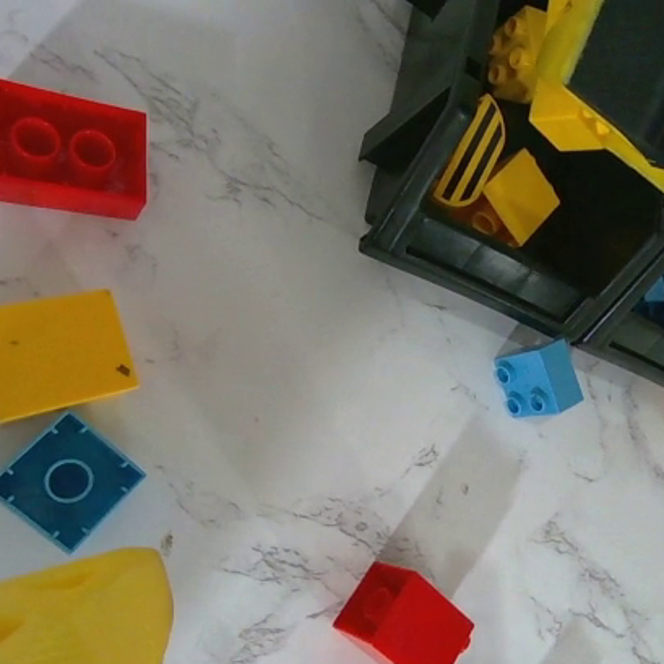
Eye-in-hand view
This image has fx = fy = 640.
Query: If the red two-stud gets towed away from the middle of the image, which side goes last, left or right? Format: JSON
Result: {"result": "right"}
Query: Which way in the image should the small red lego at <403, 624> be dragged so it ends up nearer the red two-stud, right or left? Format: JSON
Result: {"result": "left"}
